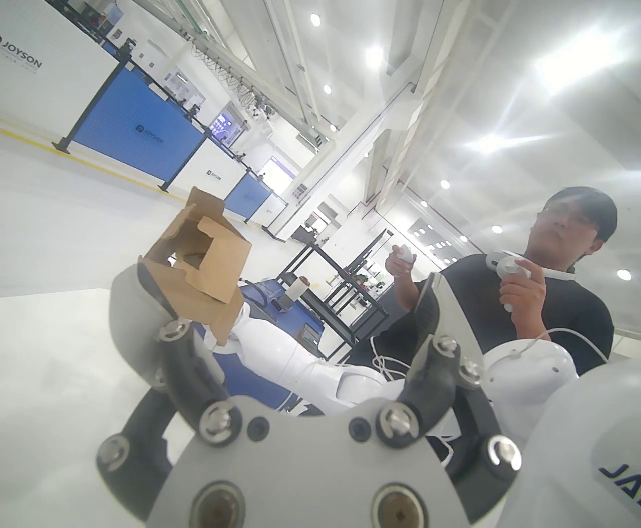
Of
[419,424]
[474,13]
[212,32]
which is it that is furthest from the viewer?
[212,32]

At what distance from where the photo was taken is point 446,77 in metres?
4.107

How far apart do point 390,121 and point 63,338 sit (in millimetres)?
6046

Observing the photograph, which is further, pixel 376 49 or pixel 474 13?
pixel 376 49

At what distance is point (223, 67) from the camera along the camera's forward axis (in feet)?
16.098

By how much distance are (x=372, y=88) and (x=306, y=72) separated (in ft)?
4.701

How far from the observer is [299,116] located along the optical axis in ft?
18.578

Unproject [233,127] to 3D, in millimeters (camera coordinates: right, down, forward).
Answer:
(-1833, -3233, 5569)

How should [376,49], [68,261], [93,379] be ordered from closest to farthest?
1. [93,379]
2. [68,261]
3. [376,49]

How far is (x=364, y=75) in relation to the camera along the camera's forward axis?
4.697 meters

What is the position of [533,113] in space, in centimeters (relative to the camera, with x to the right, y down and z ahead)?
(353.1, -239.7, 350.2)

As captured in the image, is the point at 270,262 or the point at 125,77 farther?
the point at 270,262

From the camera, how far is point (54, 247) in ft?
4.634

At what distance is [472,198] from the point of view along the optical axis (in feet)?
18.403

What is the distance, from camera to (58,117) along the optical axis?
2.110 metres

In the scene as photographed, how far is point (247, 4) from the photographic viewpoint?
411.9 cm

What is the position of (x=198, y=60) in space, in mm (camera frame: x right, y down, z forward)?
(-2188, -3948, 4416)

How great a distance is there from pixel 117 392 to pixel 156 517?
0.588m

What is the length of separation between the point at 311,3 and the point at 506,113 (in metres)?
3.808

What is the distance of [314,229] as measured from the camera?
717.6cm

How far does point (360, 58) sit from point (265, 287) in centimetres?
532.2

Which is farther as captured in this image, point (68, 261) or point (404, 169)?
point (404, 169)

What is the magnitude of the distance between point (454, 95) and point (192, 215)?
18.886ft
